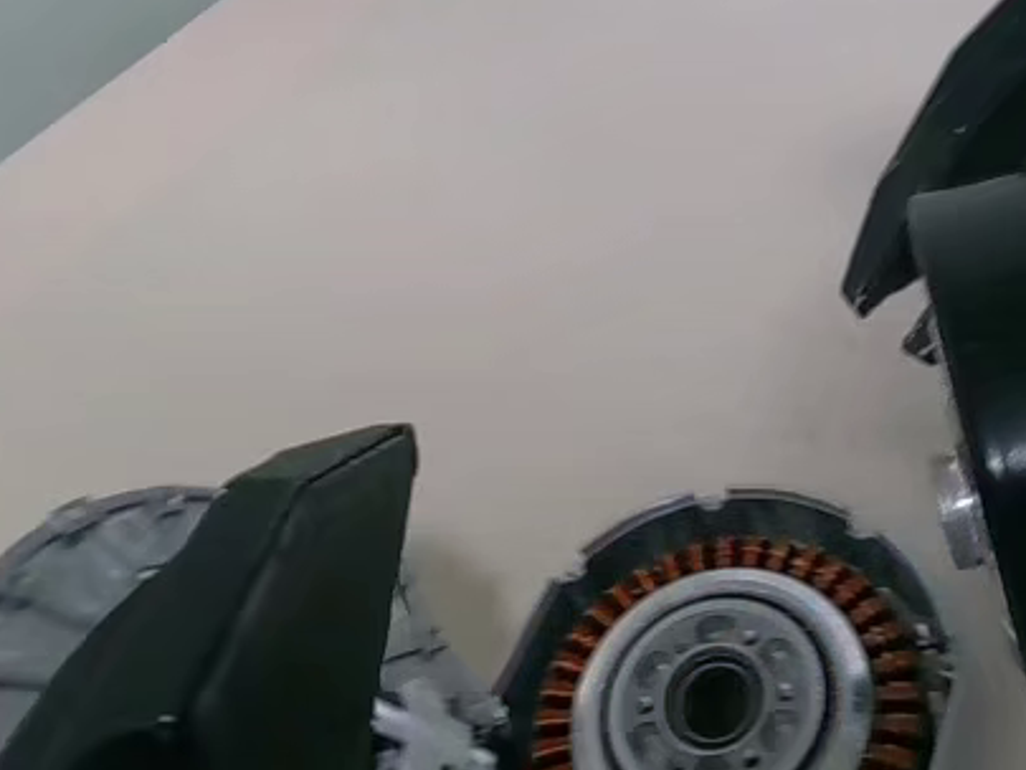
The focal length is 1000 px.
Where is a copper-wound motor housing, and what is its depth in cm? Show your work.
Position in the image: (723, 692)
Endpoints: (516, 654), (930, 751)
Size in pixels = sqrt((930 - 516)**2 + (751 - 654)**2) = 425 px
Real size ~ 8.4 cm
Depth = focal length * real size / size in pixels = 1000 * 8.4 / 425 = 19.8 cm
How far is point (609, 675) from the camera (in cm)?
19.5
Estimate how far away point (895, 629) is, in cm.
18.3
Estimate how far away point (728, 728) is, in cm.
18.1
